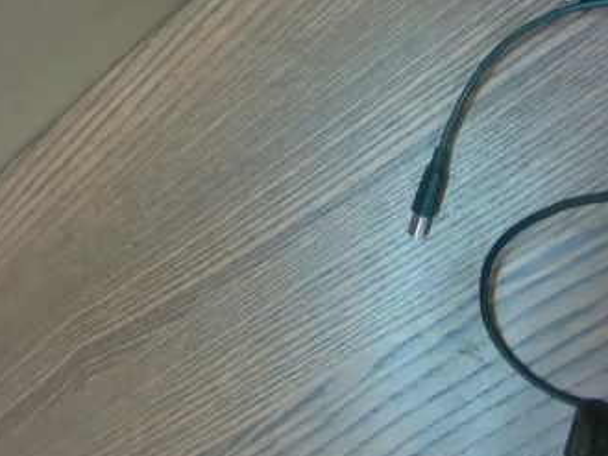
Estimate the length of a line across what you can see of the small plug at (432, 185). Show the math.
Physical size ≈ 5.2 cm
Edge pixels: (415, 239), (444, 149)
Apparent size = √((444 - 415)² + (239 - 149)²) = 95 px
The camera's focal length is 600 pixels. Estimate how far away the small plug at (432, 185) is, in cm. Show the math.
Depth = focal length · physical size / apparent size = 600 · 5.2 / 95 = 32.8 cm
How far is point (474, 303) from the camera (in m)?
0.318
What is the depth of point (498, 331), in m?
0.312
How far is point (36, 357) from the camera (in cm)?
44.2
